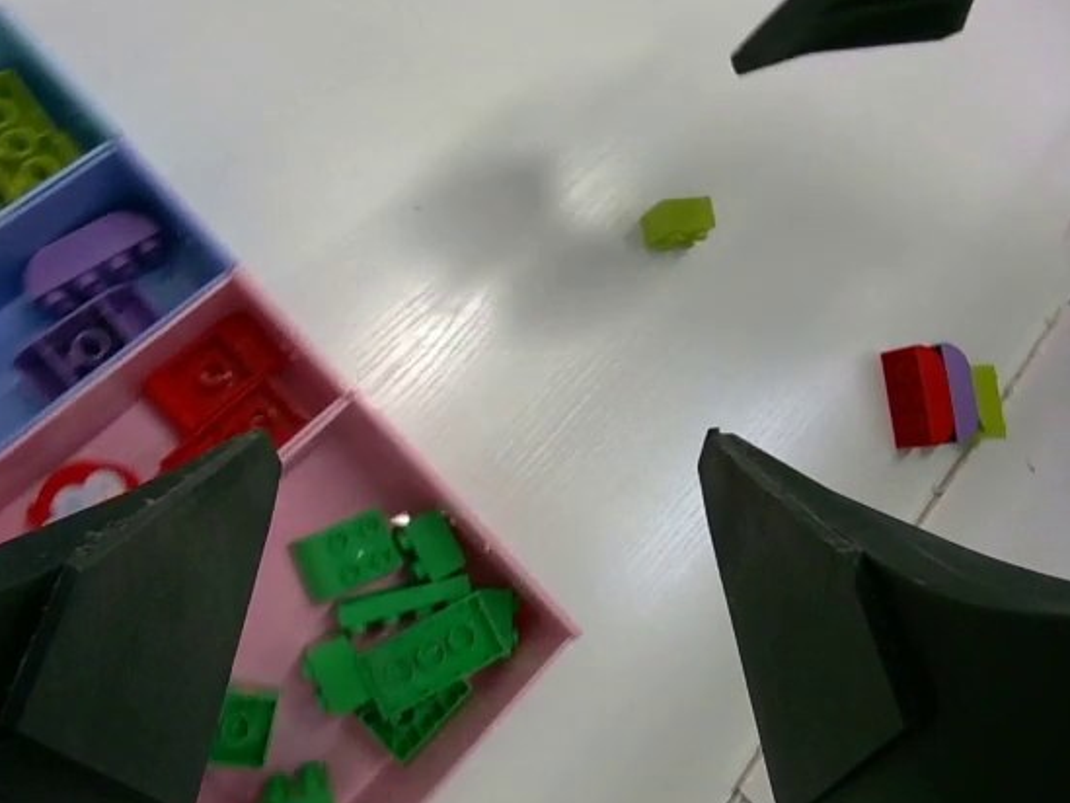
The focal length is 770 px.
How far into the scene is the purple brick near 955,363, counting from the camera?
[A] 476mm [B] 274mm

A

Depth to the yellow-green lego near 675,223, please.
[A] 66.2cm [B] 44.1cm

B

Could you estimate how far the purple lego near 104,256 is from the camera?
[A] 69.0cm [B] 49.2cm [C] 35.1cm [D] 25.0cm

C

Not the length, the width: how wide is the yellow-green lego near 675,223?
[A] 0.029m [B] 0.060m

A

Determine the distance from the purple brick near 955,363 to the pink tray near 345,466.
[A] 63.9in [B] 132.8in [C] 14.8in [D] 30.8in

C

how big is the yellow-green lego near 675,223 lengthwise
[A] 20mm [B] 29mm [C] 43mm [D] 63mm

C

